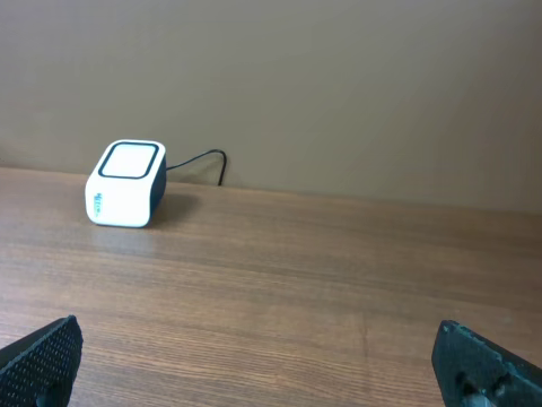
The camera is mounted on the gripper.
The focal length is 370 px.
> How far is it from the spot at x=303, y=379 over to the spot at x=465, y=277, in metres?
The distance is about 0.254 m.
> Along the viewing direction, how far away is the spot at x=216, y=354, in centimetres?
Its depth is about 31.4 cm.
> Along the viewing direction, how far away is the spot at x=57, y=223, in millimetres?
Roughly 490 mm from the viewpoint.
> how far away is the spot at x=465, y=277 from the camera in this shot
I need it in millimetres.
Depth: 439 mm.
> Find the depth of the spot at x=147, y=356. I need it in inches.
Approximately 12.0 in.
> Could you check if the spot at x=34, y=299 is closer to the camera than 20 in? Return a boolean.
true
